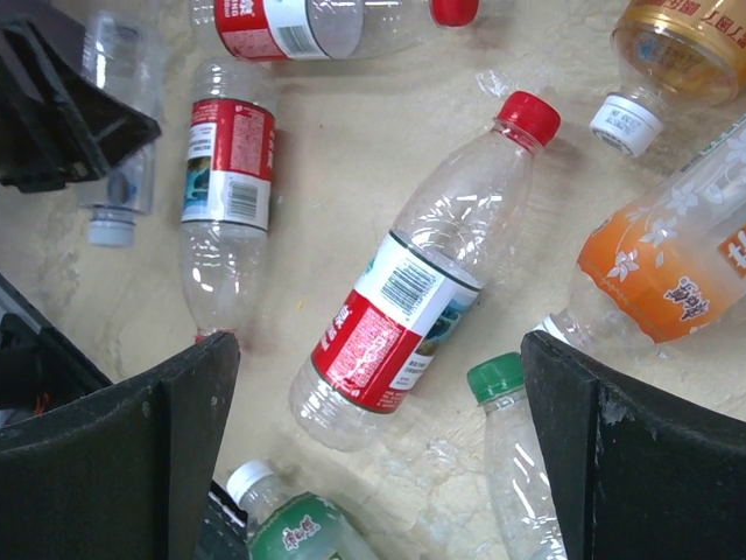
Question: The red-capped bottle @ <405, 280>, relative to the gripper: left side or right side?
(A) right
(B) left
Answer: (A)

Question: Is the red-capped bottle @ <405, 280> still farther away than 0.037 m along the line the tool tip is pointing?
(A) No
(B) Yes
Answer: (B)

